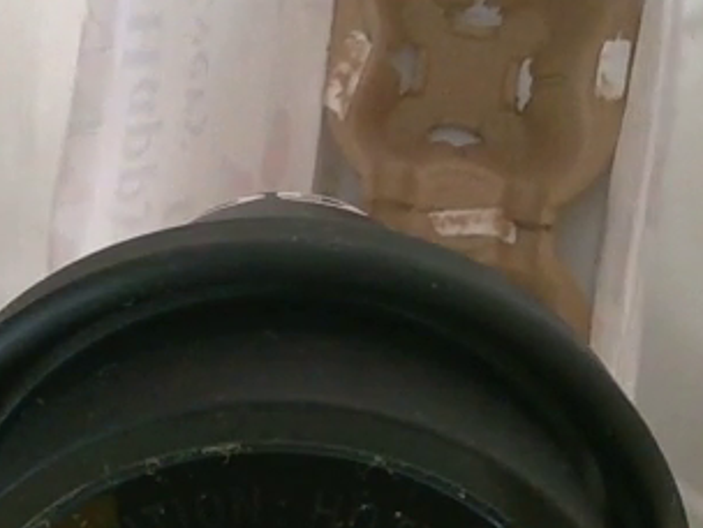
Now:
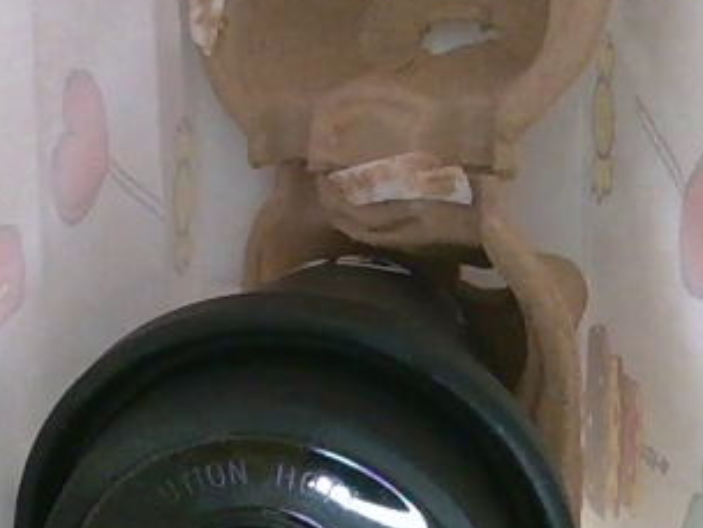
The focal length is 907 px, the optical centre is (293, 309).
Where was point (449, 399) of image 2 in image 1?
moved
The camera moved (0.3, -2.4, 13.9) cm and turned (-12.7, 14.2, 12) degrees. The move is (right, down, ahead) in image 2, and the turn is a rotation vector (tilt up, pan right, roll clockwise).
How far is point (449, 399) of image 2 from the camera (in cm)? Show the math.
In image 1: it moved, so can't triangulate
Estimated depth ≈ 11.1 cm
